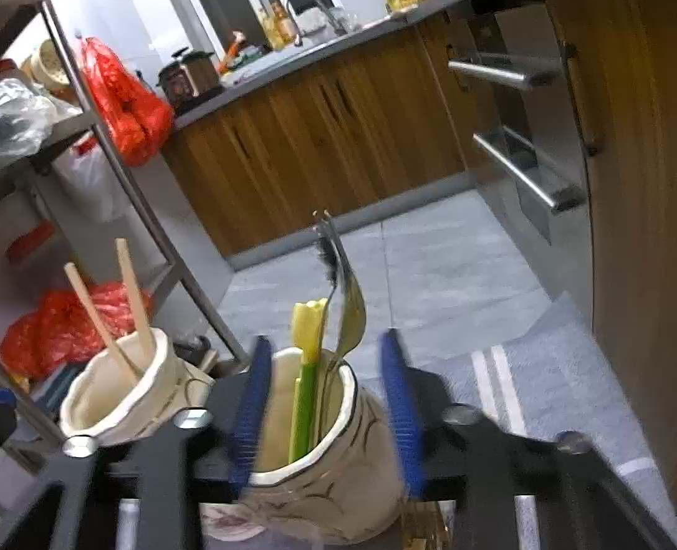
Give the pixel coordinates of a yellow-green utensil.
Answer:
(307, 381)

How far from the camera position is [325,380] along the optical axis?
176 mm

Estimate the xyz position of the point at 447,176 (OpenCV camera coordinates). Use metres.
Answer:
(0.466, -0.414, 1.546)

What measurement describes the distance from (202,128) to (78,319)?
3.642 ft

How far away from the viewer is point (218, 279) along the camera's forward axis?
172.7cm

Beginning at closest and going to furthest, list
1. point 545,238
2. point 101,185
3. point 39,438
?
1. point 39,438
2. point 545,238
3. point 101,185

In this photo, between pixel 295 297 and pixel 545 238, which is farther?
pixel 295 297

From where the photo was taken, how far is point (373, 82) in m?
1.345

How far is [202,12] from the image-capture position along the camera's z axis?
68.17 inches

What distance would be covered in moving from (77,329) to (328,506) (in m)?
0.654

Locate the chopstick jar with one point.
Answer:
[123, 394]

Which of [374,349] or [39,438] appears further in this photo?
[374,349]

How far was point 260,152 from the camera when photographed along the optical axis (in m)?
1.519

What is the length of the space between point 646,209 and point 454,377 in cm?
30.6

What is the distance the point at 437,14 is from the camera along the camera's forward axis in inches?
32.77

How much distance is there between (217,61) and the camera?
5.918 feet

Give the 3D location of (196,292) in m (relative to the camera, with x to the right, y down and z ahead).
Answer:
(-0.362, 0.047, 0.937)

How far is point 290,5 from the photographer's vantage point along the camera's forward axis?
63.06 inches

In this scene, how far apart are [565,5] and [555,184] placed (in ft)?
1.135

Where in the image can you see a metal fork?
[347,288]
